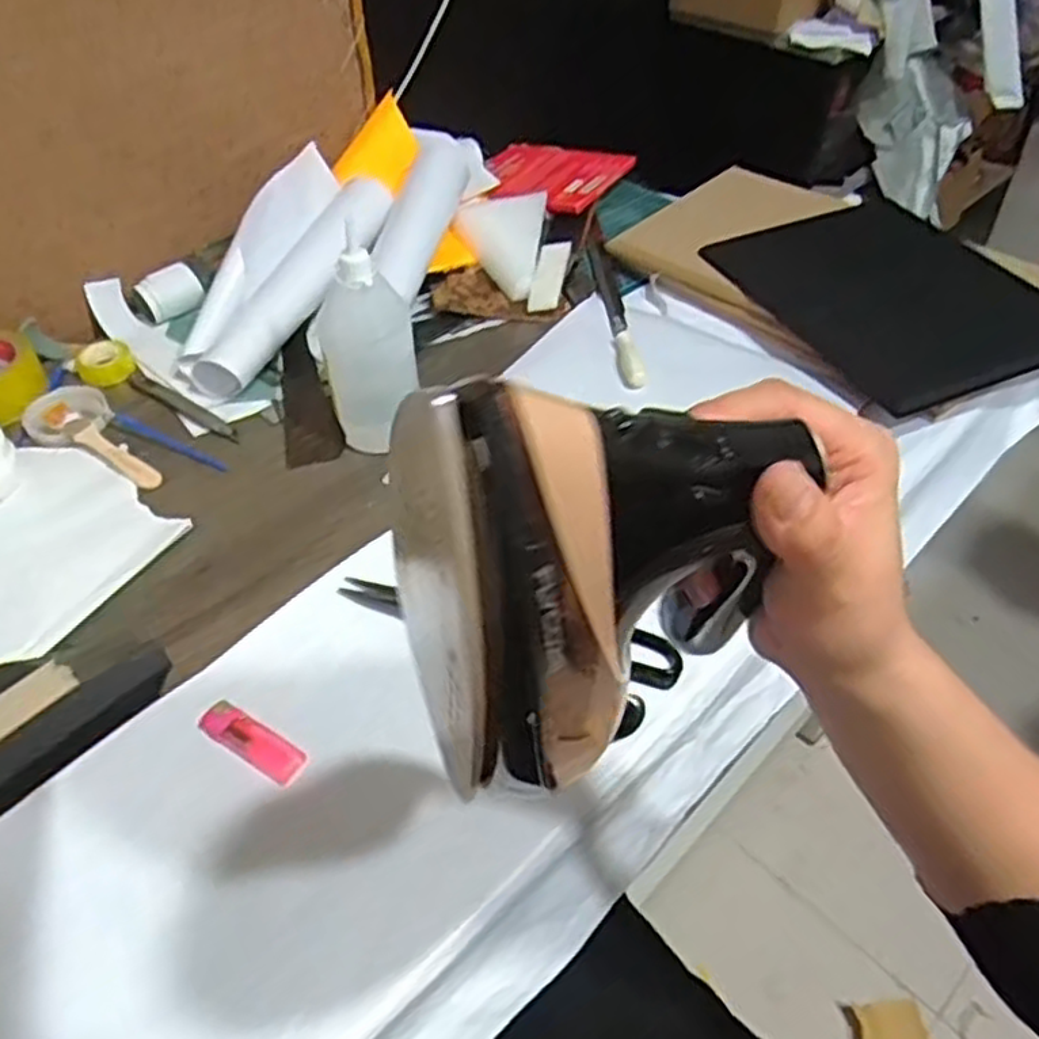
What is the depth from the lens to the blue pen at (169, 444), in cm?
77.2
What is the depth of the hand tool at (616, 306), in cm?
89.7
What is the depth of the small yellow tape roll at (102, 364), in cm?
85.8
